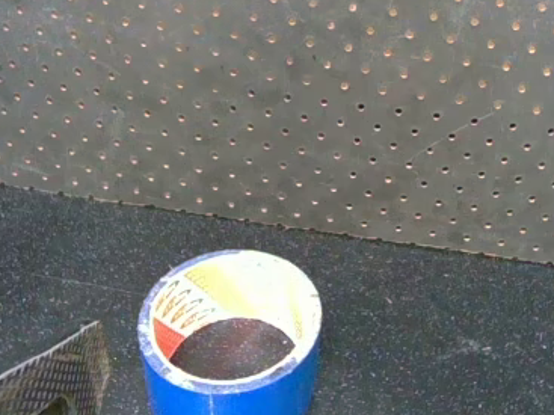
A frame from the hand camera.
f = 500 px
- gripper-frame in-plane TCP move to the tape roll located at <234, 343>: Left 0.062 m / down 0.150 m.
- gripper advance needed to reach the tape roll located at <234, 343>: 0.134 m.
